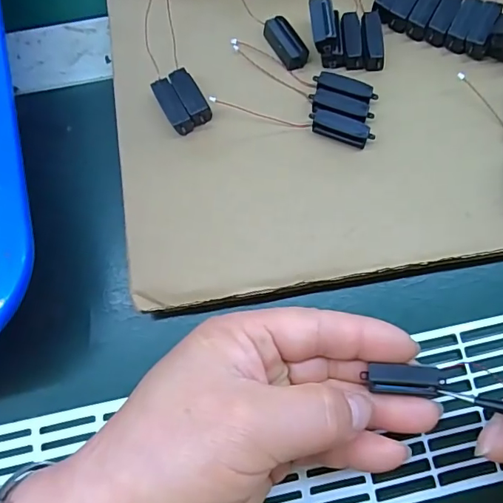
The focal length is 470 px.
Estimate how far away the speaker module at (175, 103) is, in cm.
22.9
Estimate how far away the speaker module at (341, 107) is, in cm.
23.0
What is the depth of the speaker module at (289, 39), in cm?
24.4
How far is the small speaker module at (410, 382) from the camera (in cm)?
18.6
